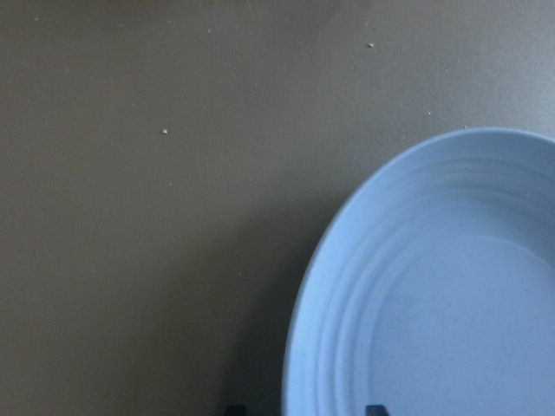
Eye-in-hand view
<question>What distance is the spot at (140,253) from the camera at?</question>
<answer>The spot at (140,253) sits about 15.8 centimetres away.</answer>
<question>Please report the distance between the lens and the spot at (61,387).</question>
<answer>Roughly 14.1 centimetres.</answer>
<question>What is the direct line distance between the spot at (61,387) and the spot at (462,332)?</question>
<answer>Estimated: 16.8 centimetres.</answer>
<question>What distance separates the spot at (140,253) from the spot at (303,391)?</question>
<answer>Estimated: 8.3 centimetres.</answer>
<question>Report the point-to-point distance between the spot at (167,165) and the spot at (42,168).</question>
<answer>Approximately 4.7 centimetres.</answer>
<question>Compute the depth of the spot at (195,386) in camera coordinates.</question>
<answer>I'd say 15.3 centimetres.</answer>
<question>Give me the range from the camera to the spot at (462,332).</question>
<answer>It's roughly 18.7 centimetres from the lens.</answer>
